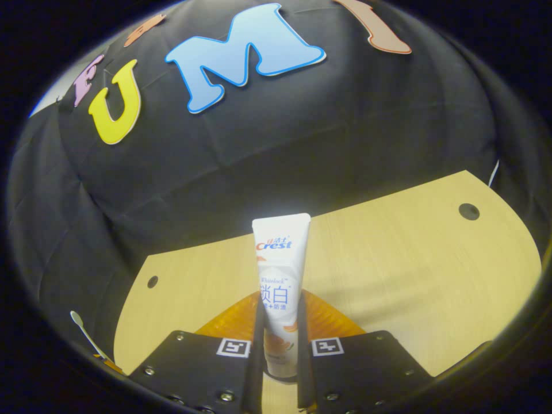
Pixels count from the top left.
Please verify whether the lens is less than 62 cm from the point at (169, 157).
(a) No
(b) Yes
(b) Yes
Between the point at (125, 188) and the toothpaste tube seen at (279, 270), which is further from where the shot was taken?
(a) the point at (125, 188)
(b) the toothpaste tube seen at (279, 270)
(a) the point at (125, 188)
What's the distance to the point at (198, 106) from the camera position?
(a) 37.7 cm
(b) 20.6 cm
(a) 37.7 cm
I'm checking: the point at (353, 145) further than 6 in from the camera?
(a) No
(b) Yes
(b) Yes
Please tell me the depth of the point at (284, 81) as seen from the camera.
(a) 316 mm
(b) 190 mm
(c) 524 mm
(a) 316 mm
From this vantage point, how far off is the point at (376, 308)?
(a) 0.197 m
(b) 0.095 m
(a) 0.197 m
